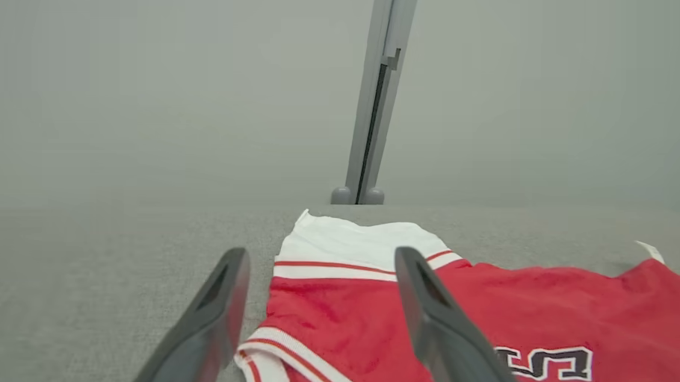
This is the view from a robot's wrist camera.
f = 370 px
Question: i need the depth for the point at <125, 355>
Answer in mm. Just the number.
Answer: 193

Question: How far from the point at <84, 229> is the point at <212, 362> in mm? Just the number.
Answer: 305

Question: So how far away from us is the jersey at <523, 321> in this picture in mm? Just the number.
Answer: 246

